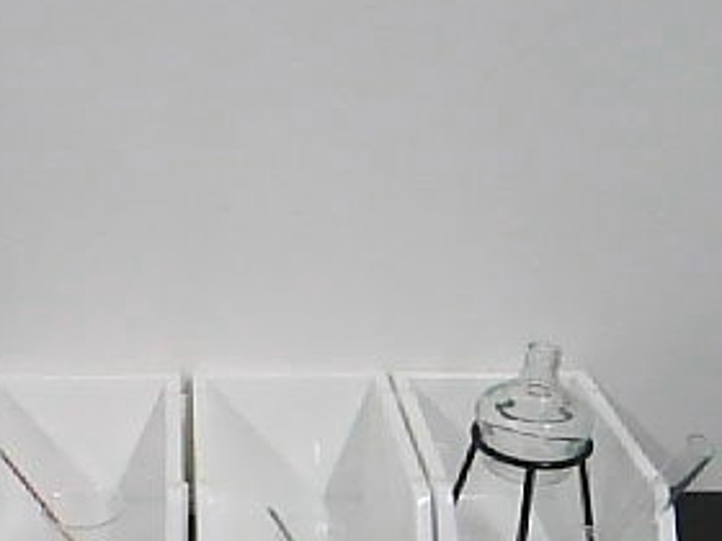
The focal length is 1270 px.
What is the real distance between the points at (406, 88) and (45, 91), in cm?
25.7
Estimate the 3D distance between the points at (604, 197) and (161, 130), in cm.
33.4
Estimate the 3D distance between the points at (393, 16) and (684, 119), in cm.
23.4
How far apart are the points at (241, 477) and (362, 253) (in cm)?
20.6
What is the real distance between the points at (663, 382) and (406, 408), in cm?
22.7
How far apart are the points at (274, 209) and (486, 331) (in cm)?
19.2
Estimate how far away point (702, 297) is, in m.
0.99
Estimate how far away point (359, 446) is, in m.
1.01
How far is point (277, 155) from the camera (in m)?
0.93
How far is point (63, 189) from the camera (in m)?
0.94
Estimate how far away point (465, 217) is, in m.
0.95
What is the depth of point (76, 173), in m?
0.93
